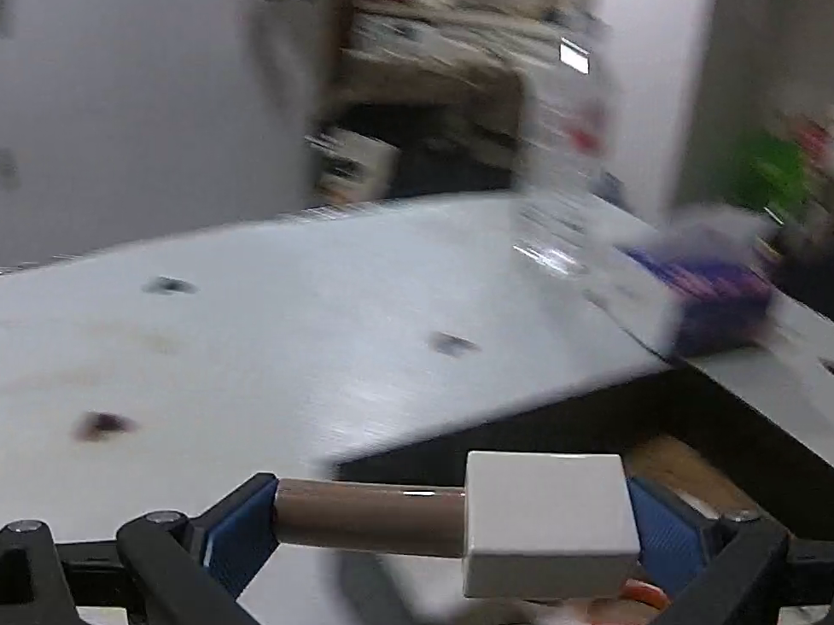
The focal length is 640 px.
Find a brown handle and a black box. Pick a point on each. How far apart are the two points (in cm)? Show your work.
Brown handle: pixel (369, 515), depth ≈ 12.7 cm
Black box: pixel (540, 429), depth ≈ 27.4 cm
Difference in the image plane ≈ 5.6 cm
Depth difference = 27.4 - 12.7 = 14.7 cm
Distance = sqrt(difference in the image plane^2 + depth difference^2) = sqrt(5.6^2 + 14.7^2) = 15.7 cm
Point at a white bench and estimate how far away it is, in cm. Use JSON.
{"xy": [200, 362], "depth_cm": 37.6}
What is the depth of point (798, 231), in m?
1.527
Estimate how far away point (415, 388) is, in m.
0.382
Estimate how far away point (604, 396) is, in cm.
29.0
